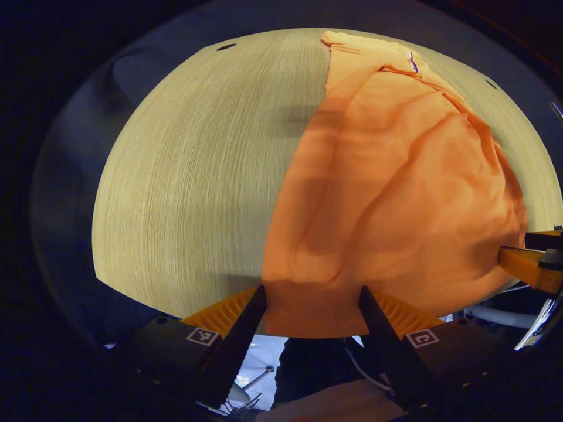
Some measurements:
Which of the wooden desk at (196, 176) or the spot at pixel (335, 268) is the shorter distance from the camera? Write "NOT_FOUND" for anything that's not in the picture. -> The spot at pixel (335, 268).
